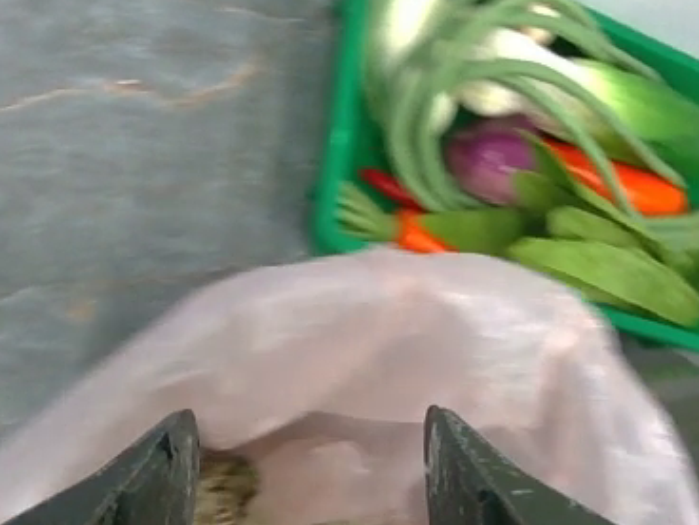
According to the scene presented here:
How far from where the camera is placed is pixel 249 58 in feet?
1.755

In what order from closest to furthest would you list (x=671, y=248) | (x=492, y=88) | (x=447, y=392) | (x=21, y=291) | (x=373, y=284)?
(x=373, y=284) < (x=447, y=392) < (x=21, y=291) < (x=492, y=88) < (x=671, y=248)

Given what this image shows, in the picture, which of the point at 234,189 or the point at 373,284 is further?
the point at 234,189

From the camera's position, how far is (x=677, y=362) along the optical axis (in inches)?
20.36

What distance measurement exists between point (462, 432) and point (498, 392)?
128mm

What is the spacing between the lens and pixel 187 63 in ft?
1.685

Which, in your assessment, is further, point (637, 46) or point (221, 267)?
point (637, 46)

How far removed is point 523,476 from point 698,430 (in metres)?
0.494

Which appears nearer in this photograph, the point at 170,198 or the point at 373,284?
the point at 373,284

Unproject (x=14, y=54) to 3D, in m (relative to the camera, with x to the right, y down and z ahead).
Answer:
(-0.208, -0.128, 0.465)

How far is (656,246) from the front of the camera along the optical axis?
521 mm

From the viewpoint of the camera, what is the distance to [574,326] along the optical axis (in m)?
0.245

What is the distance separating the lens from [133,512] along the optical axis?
96 mm

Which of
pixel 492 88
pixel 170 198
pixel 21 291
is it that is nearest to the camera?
pixel 21 291

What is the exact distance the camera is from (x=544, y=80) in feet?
1.696

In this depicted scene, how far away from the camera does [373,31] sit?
51.2 centimetres

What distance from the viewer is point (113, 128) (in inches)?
18.91

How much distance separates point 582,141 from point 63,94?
346 millimetres

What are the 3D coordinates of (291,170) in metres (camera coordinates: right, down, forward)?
(-0.041, -0.063, 0.528)

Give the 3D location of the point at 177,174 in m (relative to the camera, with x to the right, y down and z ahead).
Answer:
(-0.113, -0.057, 0.491)

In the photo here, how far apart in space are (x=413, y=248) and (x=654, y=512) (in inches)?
10.78

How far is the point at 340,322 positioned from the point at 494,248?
31.1 centimetres

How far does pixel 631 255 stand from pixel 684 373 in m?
0.085
